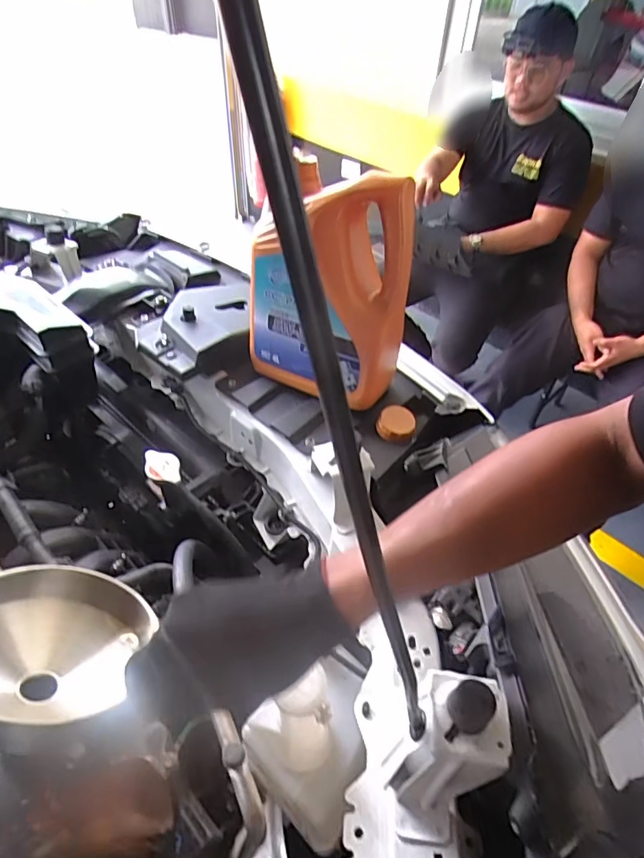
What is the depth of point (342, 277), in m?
0.593
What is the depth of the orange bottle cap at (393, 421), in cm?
69.3
